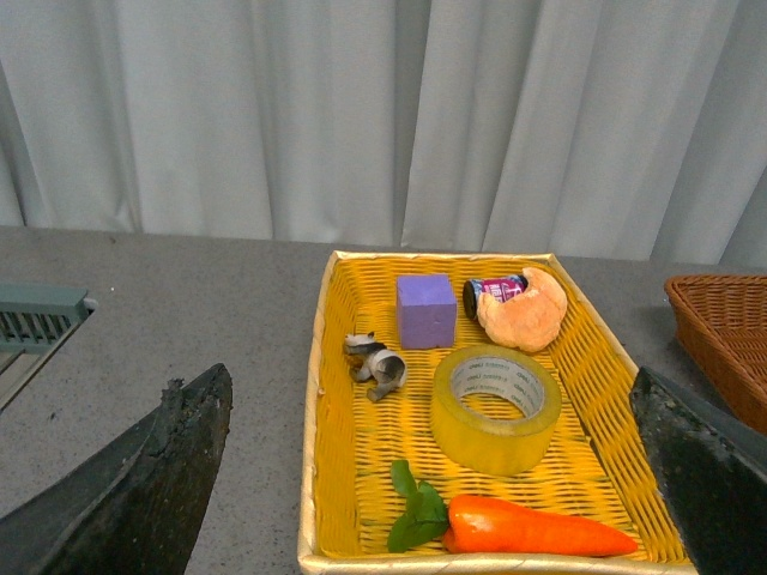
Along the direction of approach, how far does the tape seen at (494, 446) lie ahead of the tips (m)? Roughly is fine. about 0.19 meters
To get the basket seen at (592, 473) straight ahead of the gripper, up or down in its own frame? down
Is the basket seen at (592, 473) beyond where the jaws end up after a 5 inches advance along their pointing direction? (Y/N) Y
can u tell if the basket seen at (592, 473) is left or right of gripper right
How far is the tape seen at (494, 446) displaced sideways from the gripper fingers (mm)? right: 78 millimeters
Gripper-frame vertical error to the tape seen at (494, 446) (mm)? down: 224 millimeters
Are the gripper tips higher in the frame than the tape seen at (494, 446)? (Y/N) Y
